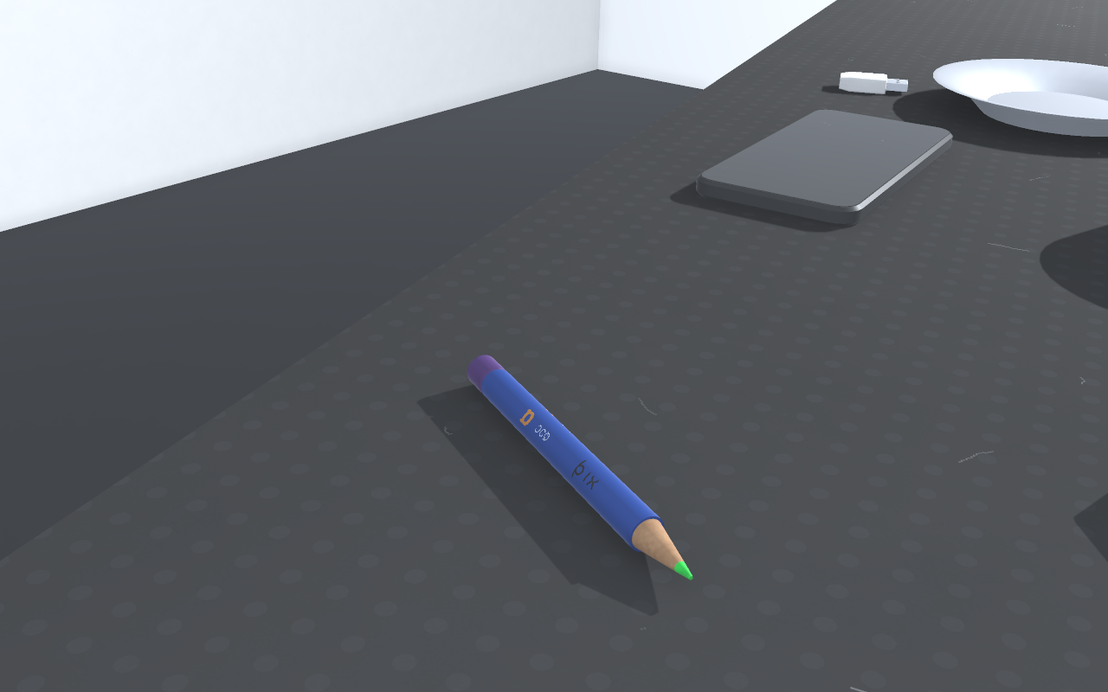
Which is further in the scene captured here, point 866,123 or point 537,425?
point 866,123

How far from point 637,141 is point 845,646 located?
14.28 inches

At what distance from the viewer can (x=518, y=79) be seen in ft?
14.617

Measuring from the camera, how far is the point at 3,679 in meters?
0.211

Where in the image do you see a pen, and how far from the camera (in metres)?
(576, 464), 0.268 metres

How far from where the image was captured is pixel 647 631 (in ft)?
0.746

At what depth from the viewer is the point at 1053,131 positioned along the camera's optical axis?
58.0 cm

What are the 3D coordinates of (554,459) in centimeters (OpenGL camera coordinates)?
(0.0, -2.8, -27.5)

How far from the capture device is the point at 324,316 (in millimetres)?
2524

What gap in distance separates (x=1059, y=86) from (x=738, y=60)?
3.926m

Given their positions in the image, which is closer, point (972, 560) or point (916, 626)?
point (916, 626)

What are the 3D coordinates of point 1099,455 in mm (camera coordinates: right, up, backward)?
(143, -29, -293)

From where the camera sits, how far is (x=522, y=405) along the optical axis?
0.292 metres

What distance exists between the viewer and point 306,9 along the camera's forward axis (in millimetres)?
3526

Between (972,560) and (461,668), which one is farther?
(972,560)

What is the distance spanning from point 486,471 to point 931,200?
28.4 cm

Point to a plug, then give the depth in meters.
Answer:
(871, 83), 0.647 meters

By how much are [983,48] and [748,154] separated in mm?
369

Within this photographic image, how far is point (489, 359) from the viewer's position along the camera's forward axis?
0.314 metres
